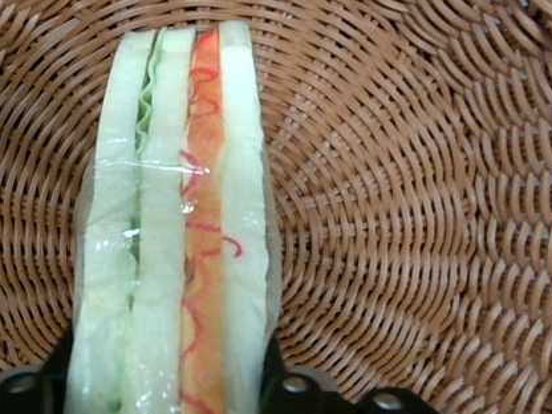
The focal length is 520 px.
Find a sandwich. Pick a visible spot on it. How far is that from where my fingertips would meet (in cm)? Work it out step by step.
Where the fingertips would meet: at (175, 340), depth ≈ 16.3 cm
Sandwich: at (175, 288), depth ≈ 12.7 cm
Ahead = object depth − fingertip depth = 12.7 − 16.3 = -3.6 cm
Right of the fingertips ≈ 0.3 cm
Down from the fingertips ≈ -2.4 cm
Straight-line distance = √(ahead² + right² + down²) = √((-3.6)² + 0.3² + (-2.4)²) = 4.3 cm
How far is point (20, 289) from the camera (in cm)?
22.4
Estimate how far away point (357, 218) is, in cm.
21.5
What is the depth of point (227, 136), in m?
0.149
